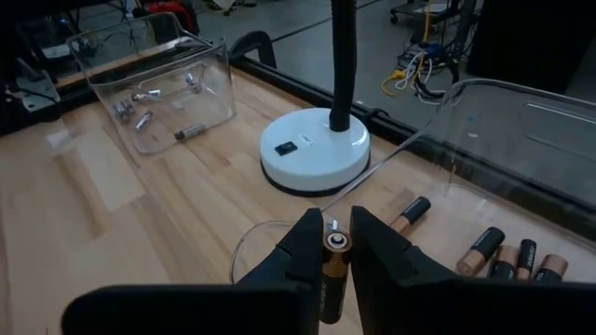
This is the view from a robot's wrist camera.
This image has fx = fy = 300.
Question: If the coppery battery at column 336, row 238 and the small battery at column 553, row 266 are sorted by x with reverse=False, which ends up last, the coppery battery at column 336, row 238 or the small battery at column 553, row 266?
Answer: the small battery

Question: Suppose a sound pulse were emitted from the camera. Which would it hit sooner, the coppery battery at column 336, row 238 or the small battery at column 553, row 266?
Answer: the coppery battery

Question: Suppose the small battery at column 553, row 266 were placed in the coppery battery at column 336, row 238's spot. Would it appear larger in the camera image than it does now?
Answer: yes

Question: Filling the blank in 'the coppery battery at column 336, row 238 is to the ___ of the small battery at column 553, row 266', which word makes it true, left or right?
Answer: left

